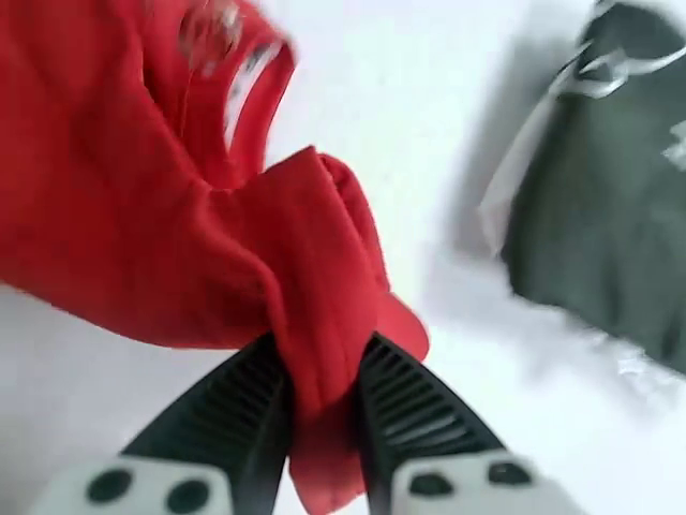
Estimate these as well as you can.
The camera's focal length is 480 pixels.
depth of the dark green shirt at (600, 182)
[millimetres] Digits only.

217

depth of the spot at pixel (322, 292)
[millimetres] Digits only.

115

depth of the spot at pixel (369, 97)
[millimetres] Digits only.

241

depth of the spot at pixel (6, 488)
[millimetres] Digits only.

186

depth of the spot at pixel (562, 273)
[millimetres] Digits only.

209

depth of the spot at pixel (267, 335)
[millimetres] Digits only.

123

